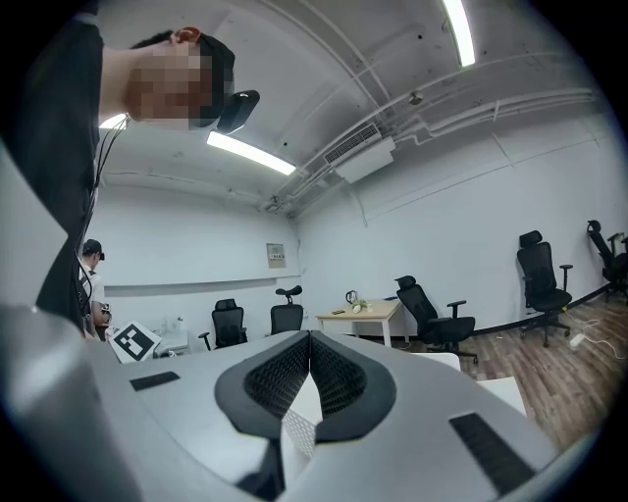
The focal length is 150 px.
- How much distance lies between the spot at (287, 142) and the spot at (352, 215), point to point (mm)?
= 1741
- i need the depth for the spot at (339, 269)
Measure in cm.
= 292.6
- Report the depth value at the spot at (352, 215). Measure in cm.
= 273.5
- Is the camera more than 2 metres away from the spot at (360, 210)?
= Yes
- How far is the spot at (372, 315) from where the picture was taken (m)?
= 1.484
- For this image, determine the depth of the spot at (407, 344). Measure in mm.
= 1832
